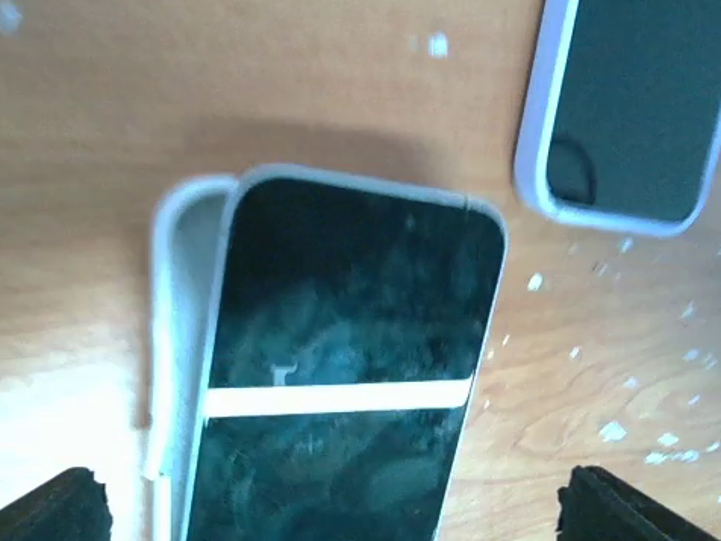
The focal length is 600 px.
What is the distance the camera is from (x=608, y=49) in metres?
0.174

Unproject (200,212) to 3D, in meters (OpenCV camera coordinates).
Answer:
(-0.037, -0.013, 0.136)

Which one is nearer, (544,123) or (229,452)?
(229,452)

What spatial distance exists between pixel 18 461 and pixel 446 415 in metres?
0.105

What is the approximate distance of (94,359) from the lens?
0.135m

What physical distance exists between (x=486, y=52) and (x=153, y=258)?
10.7 cm

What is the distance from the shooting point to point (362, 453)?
0.150 meters

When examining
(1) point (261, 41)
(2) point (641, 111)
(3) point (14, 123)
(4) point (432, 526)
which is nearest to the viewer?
(3) point (14, 123)

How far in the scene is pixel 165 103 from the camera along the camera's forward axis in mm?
132

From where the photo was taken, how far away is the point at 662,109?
0.619 ft

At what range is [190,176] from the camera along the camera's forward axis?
0.138 meters

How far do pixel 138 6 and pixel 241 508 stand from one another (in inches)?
4.61

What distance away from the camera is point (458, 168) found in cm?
17.2

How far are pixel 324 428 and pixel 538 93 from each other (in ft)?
0.360

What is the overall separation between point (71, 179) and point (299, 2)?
6.8 cm

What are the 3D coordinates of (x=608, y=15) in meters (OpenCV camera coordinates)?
(0.070, -0.072, 0.172)

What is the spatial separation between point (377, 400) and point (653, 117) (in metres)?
0.123

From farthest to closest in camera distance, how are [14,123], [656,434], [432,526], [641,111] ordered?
[656,434] > [641,111] > [432,526] > [14,123]

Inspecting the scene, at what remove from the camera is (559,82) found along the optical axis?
168 millimetres

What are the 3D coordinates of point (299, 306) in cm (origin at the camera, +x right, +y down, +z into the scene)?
(-1.4, 0.8, 13.4)

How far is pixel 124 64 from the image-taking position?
12.7 cm

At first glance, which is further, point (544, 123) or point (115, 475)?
point (544, 123)

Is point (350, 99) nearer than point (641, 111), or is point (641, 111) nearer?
point (350, 99)
